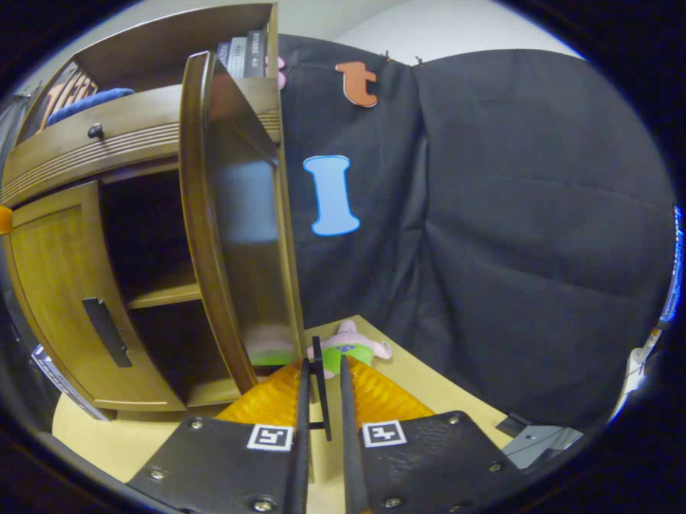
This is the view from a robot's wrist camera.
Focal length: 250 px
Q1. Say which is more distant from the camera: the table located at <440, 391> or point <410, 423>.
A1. The table located at <440, 391>

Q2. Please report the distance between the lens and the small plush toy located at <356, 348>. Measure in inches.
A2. 22.1 in

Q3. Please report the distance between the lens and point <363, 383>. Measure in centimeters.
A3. 10.9 cm

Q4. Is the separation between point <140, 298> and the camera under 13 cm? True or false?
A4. False

